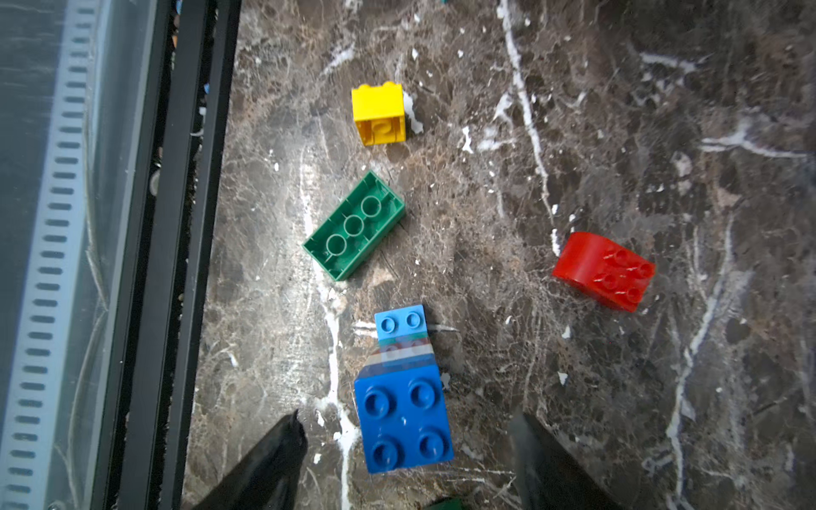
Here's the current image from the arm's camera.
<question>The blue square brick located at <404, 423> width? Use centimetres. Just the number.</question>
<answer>3.2</answer>
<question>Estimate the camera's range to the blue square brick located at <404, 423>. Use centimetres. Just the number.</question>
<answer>10.2</answer>
